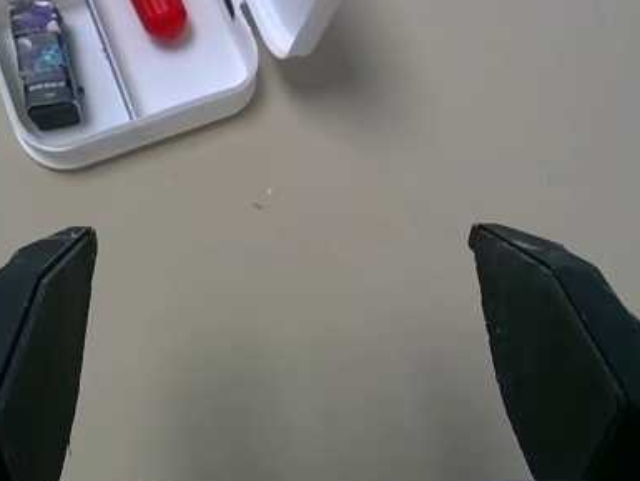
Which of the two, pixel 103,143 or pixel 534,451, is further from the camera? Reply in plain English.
Between pixel 103,143 and pixel 534,451, the object deeper in the scene is pixel 103,143.
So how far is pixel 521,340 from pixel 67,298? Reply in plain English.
The distance separating pixel 521,340 and pixel 67,298 is roughly 7.2 centimeters.
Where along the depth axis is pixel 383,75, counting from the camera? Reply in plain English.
The range from the camera to pixel 383,75 is 23.9 centimeters.
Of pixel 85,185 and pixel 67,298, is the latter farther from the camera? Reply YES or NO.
NO
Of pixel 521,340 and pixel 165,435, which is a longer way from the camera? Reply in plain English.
As for pixel 521,340 and pixel 165,435, the farther away is pixel 165,435.
